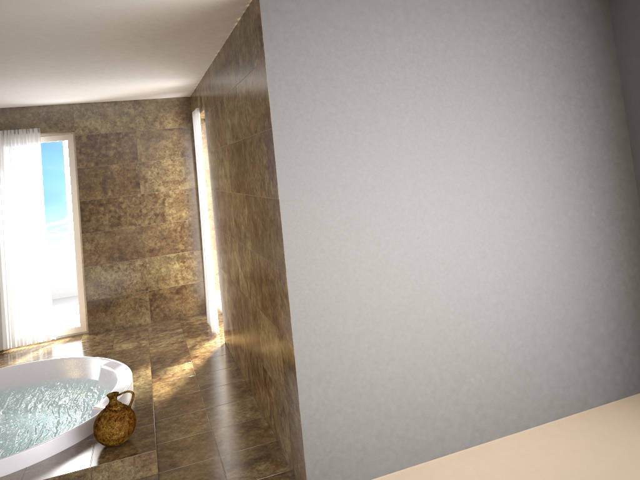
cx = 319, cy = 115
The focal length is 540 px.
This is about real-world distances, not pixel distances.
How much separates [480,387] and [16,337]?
15.7 ft

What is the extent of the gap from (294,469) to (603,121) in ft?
8.85

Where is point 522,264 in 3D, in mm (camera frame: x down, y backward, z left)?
(852, -3103, -1165)

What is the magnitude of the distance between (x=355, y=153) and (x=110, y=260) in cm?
418

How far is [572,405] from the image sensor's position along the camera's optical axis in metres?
3.10

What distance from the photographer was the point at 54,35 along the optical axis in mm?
3218

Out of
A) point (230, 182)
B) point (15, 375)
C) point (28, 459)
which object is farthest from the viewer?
point (15, 375)

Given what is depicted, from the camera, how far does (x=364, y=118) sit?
289 centimetres

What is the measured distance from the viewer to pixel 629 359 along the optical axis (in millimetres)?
3267

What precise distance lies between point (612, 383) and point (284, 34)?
2.81 metres

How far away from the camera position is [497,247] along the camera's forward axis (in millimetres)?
3062

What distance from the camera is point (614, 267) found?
10.9 feet

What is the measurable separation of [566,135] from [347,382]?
1.92 meters

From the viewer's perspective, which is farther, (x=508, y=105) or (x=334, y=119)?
(x=508, y=105)

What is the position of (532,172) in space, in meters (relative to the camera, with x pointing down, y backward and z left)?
(0.34, -3.19, -1.26)

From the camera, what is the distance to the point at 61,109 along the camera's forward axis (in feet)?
19.4

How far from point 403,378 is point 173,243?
395 cm

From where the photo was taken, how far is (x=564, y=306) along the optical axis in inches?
124

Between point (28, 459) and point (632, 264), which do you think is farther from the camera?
point (632, 264)

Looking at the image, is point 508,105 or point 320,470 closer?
point 320,470

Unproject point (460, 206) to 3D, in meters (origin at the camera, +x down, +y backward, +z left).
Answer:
(0.51, -3.01, -0.78)

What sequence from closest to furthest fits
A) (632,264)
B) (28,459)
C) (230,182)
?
(28,459) < (632,264) < (230,182)

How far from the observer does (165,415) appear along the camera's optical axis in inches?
143
